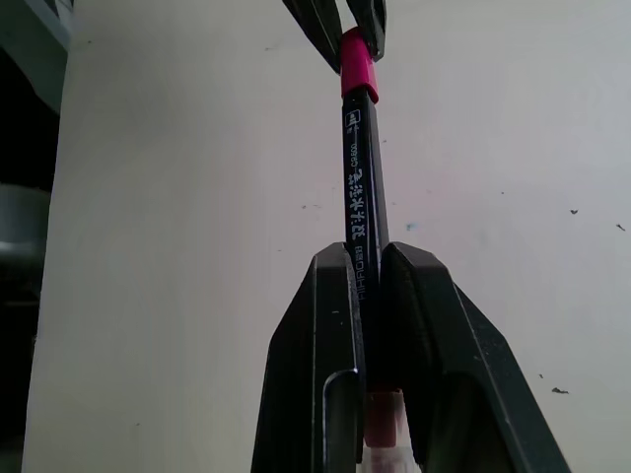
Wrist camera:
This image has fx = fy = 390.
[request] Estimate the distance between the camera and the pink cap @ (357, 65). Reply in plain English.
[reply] 11.4 cm, roughly.
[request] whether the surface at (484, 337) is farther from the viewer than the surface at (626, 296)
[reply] no
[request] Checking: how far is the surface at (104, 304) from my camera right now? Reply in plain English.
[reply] 18.5 cm.
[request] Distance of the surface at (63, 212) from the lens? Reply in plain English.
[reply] Close to 21.0 cm.
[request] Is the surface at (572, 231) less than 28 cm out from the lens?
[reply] yes
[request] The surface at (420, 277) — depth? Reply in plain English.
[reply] Depth: 7.2 cm.
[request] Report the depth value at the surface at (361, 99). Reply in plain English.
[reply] The camera is 10.9 cm from the surface at (361, 99).
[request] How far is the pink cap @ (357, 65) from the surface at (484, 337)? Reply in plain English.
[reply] 8.5 cm or so.
